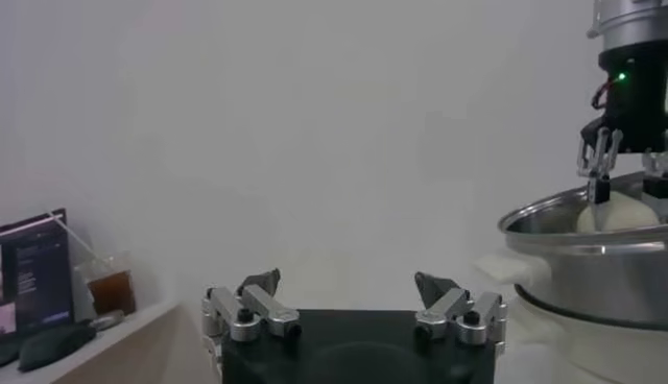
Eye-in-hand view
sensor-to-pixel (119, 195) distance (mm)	733
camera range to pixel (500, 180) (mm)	670
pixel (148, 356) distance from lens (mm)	725
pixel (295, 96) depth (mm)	697
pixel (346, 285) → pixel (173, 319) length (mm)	377
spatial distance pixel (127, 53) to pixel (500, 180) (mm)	812
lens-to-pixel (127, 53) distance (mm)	721
